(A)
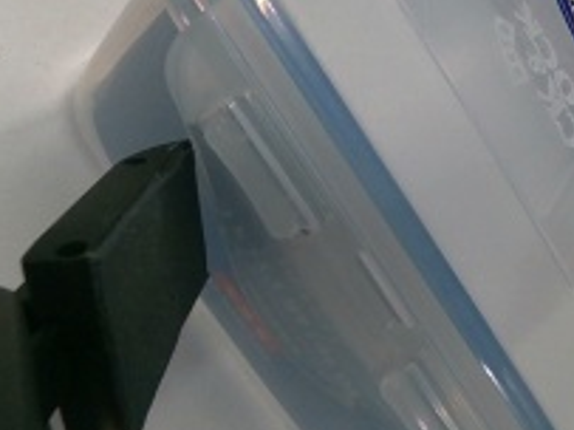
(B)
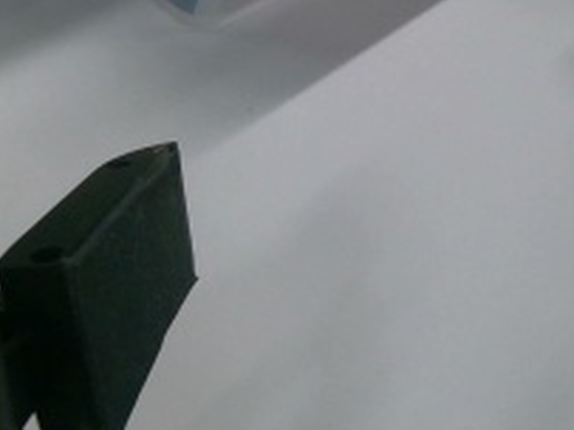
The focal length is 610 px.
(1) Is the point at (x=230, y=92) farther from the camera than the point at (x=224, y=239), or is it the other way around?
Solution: the point at (x=230, y=92)
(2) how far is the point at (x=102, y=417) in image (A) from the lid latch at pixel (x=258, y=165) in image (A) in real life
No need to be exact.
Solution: roughly 3 centimeters
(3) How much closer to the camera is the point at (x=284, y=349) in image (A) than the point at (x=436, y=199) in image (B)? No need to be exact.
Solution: 7 centimeters
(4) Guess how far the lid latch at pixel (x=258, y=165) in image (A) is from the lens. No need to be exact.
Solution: roughly 8 centimeters
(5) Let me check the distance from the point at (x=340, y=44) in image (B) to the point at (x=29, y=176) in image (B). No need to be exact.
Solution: roughly 12 centimeters
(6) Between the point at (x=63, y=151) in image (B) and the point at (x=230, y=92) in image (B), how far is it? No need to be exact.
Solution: roughly 6 centimeters
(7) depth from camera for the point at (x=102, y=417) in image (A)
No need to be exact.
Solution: roughly 7 centimeters
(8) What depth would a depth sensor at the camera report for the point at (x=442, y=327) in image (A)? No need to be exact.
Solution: roughly 8 centimeters
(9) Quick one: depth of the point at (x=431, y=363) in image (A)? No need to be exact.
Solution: roughly 9 centimeters
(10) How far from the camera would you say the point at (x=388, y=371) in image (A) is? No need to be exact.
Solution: roughly 9 centimeters
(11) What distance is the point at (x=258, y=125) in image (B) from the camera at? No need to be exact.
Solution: roughly 20 centimeters
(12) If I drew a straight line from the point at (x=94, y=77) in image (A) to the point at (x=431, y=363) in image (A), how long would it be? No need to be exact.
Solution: roughly 9 centimeters
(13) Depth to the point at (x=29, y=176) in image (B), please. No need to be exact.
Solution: roughly 18 centimeters
